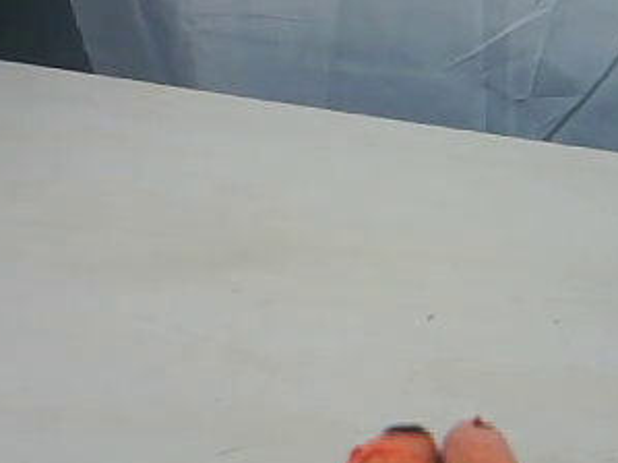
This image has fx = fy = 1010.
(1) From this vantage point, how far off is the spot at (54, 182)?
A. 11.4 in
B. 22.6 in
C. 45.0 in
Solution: B.
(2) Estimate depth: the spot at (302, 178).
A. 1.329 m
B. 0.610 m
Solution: B.
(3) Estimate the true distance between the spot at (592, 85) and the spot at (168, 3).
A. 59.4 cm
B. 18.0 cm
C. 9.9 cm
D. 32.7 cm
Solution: D.
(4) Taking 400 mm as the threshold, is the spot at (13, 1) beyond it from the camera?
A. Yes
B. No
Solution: A.
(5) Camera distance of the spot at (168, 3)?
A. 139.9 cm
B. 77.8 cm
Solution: B.
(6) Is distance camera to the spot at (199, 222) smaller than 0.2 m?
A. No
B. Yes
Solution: A.
